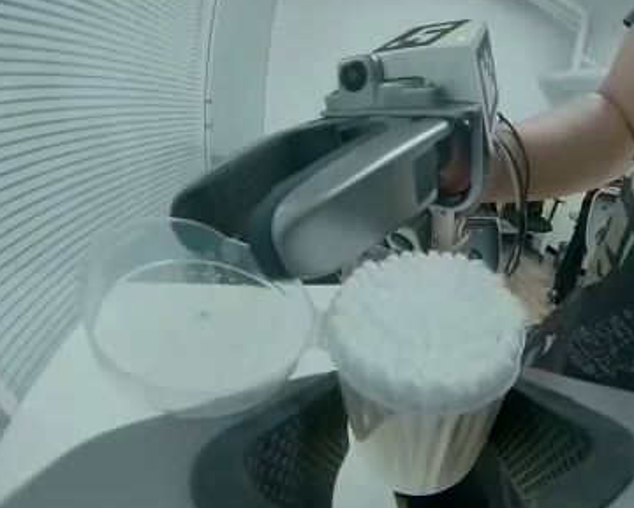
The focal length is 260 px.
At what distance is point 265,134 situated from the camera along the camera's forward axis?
2164mm

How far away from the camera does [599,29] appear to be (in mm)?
1162

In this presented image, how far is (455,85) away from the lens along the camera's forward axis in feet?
0.349

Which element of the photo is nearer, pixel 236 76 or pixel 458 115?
pixel 458 115

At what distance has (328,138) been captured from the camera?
5.56 inches

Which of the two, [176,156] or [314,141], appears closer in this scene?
[314,141]

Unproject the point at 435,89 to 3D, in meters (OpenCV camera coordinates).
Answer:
(0.053, -0.083, 0.109)

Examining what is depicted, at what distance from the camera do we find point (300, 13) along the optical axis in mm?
1756

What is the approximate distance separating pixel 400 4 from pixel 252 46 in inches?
54.06

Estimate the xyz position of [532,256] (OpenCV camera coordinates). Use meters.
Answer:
(2.354, 0.051, 2.297)

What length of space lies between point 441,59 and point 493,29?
3047 mm

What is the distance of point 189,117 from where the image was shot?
1.008 meters

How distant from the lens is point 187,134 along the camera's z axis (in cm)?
102.2

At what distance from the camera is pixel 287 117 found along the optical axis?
2113 millimetres

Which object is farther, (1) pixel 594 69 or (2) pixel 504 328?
(1) pixel 594 69

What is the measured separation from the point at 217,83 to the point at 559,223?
329.3 cm

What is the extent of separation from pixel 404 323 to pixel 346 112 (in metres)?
0.132

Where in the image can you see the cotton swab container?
[418, 420]
